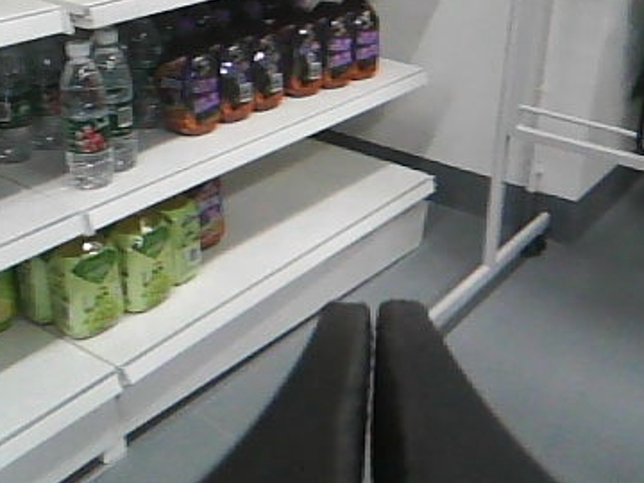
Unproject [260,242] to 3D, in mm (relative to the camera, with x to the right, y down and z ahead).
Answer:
(-118, 1, 1711)

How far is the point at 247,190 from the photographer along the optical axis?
190.1 centimetres

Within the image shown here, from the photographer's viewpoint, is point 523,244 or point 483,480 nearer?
point 483,480

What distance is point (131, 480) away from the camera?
141.3 centimetres

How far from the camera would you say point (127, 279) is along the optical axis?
146.5 cm

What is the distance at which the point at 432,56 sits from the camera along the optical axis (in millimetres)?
2054

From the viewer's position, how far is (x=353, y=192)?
190.2 centimetres

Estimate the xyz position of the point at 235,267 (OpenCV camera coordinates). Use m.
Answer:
(-0.156, 0.046, 1.625)

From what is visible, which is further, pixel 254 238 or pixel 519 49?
pixel 254 238

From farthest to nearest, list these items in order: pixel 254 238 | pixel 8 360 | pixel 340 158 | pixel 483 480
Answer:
pixel 340 158 → pixel 254 238 → pixel 8 360 → pixel 483 480

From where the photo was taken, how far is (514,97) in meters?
1.598

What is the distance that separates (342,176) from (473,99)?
36.6cm

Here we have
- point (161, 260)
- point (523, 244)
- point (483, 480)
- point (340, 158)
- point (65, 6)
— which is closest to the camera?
point (483, 480)

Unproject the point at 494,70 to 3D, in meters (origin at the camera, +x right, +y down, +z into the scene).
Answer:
(0.391, -0.387, 1.970)

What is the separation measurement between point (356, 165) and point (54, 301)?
828 mm

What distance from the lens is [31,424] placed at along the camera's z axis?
4.201 feet

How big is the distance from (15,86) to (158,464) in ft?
2.064

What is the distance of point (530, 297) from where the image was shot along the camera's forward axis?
1857mm

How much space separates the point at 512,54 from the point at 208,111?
1.808ft

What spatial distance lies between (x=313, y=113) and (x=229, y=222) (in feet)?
0.979

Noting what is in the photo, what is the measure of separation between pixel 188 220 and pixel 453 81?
82.4cm

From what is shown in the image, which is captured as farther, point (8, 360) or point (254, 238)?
point (254, 238)

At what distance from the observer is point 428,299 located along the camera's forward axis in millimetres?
1851
